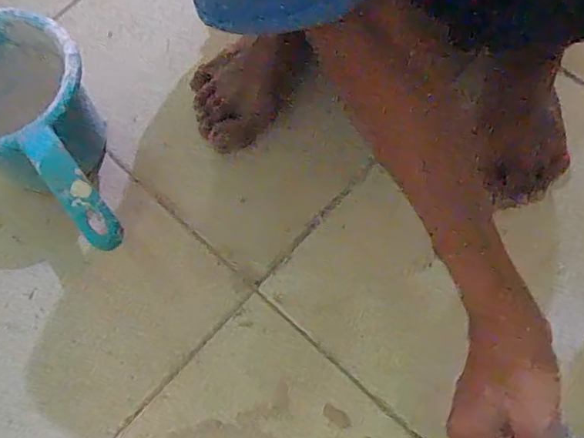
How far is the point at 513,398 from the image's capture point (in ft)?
1.055

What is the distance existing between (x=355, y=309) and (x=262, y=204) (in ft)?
0.458

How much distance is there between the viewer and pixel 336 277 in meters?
0.507

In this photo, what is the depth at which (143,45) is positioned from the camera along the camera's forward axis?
1.899 feet

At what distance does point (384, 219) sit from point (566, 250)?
0.594 ft

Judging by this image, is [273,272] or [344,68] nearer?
[344,68]

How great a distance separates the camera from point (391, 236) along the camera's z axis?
51.3 cm

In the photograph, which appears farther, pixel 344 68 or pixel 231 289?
pixel 231 289

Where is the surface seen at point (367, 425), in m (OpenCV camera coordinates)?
(0.067, 0.182, 0.456)

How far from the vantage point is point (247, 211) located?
530mm

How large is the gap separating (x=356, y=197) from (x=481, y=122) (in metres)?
0.136

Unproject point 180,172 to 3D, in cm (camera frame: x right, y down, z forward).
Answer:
(-11.6, -4.8, 54.4)

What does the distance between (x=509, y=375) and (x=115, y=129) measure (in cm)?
44.0

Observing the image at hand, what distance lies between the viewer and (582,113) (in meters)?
0.549

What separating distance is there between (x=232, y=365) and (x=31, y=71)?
35.5 centimetres

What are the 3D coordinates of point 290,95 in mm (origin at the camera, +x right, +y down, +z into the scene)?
(-1, -127, 539)

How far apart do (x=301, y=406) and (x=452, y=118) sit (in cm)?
28.5

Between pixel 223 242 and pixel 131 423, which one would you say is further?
pixel 223 242

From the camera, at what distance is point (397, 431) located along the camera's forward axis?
45.3cm

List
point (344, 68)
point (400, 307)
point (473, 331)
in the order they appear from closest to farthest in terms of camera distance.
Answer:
point (473, 331), point (344, 68), point (400, 307)

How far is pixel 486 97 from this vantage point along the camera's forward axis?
443mm

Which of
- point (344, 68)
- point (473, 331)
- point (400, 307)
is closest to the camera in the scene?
point (473, 331)

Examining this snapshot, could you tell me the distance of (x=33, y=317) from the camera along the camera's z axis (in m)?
0.500
